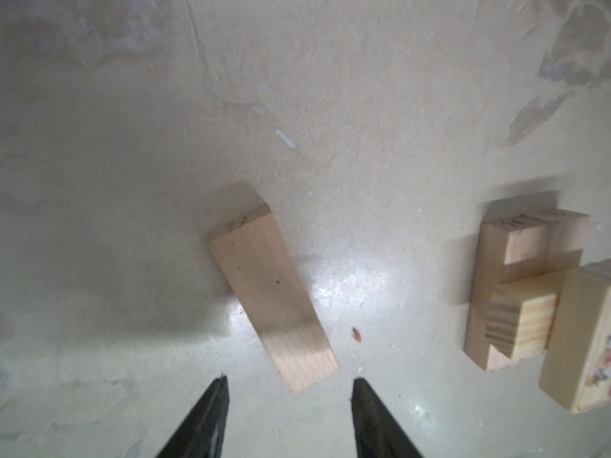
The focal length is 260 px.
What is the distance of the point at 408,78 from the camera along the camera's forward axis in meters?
0.104

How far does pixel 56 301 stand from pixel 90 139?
59 millimetres

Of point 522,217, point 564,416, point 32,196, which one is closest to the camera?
point 32,196

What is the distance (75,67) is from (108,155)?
0.085 feet

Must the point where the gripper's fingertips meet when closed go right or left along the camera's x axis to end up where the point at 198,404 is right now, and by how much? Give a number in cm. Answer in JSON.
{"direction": "left", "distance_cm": 2.6}

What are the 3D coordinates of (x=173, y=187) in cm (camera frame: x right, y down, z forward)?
(-4.9, -1.4, 9.2)

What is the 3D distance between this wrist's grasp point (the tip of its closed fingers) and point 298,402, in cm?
5.4

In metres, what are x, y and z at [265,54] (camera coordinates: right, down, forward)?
(-0.014, -0.058, 0.088)

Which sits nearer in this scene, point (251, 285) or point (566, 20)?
point (251, 285)

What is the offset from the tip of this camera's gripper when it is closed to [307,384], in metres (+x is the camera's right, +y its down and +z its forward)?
(0.007, 0.015, 0.019)

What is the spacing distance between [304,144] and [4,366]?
140 millimetres

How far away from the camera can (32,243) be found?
0.277 feet

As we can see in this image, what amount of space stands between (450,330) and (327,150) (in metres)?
0.119

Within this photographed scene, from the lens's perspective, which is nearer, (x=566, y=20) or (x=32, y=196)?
(x=32, y=196)

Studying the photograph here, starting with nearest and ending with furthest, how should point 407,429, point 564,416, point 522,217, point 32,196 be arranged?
point 32,196, point 522,217, point 407,429, point 564,416

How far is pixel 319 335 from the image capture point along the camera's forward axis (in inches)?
4.30

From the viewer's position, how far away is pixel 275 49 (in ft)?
0.291

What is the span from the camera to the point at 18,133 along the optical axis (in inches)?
2.96

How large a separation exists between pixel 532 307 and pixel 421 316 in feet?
0.147

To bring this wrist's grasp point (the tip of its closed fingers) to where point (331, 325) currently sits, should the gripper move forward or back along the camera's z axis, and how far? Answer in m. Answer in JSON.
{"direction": "forward", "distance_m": 0.032}

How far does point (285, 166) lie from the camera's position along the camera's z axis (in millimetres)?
101

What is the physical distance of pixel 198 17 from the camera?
8.0 cm

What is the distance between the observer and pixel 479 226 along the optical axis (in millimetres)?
135

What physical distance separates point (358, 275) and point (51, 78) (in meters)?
0.132

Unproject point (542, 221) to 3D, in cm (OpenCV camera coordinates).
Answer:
(11.4, -0.3, 13.1)

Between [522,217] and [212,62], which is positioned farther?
[522,217]

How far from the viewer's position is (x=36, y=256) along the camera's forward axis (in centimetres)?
8.6
